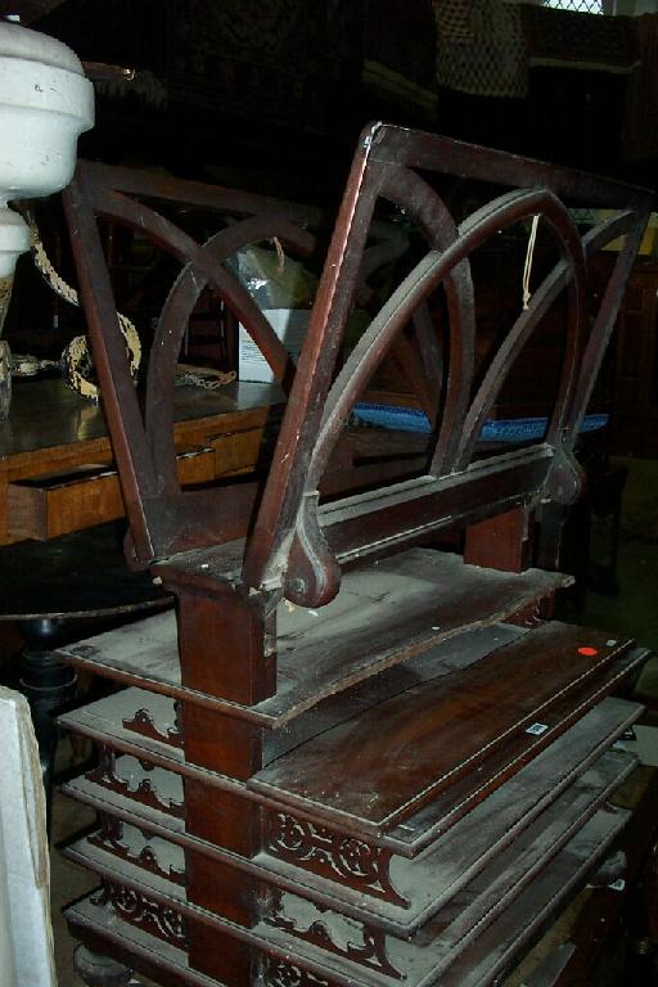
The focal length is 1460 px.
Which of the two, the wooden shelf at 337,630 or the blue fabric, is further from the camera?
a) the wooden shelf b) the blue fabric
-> b
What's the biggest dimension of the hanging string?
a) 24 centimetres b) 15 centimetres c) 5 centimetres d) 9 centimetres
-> d
